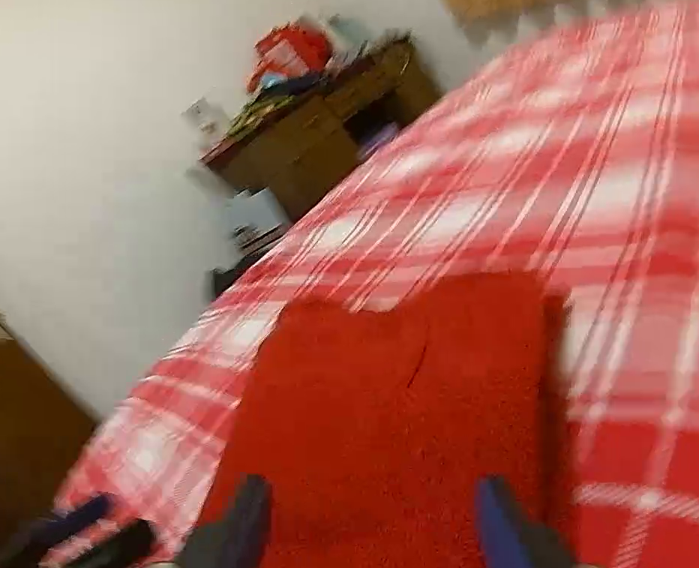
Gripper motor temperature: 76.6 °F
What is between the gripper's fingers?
a red cloth

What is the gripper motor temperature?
76.6 °F

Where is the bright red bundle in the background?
It is on top of the wooden desk.

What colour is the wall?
The wall is white.

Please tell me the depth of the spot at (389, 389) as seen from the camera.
21.8 cm

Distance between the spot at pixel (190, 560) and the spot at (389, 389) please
15.1 cm

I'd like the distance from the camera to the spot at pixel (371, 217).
52.1 cm

